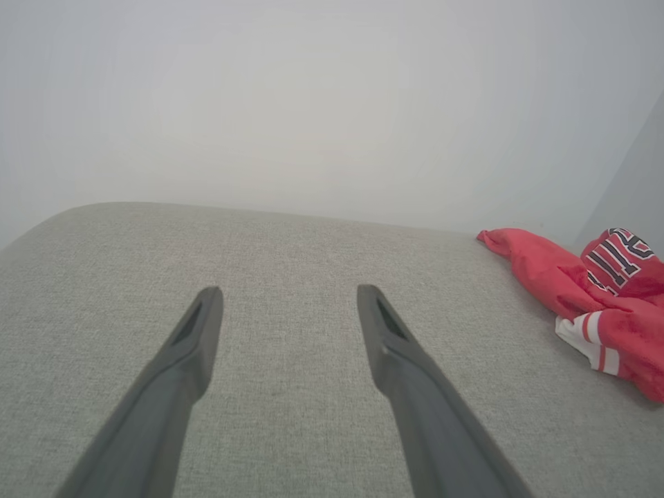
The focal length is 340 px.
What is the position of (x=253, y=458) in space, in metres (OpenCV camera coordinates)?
(-0.046, 0.123, 0.196)

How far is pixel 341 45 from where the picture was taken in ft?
1.640

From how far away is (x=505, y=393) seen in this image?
259mm

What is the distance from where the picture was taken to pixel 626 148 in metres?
0.690

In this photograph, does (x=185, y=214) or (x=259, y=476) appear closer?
(x=259, y=476)

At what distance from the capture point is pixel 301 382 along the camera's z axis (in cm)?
23.8

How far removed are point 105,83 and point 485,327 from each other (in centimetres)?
62.7

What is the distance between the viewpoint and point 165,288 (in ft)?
0.966

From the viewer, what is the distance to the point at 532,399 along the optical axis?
0.849 feet

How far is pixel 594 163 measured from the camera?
27.07 inches

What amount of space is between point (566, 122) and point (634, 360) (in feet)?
1.693

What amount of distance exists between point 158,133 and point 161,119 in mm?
25

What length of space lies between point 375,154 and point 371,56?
15.6 centimetres

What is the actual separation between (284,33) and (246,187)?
25.7cm

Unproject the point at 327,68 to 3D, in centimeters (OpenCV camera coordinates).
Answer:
(-0.7, -27.6, 51.4)

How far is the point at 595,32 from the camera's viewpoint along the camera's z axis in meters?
0.561

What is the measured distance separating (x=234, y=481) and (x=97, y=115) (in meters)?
0.593

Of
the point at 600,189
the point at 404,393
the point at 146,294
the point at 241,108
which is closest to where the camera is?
the point at 404,393

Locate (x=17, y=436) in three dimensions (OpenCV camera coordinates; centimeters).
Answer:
(-18.8, 11.4, 18.0)

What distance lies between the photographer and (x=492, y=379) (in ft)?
0.876

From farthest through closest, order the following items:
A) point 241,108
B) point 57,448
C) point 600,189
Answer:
point 600,189
point 241,108
point 57,448

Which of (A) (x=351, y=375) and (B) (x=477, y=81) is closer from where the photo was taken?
(A) (x=351, y=375)

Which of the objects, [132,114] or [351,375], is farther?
[132,114]
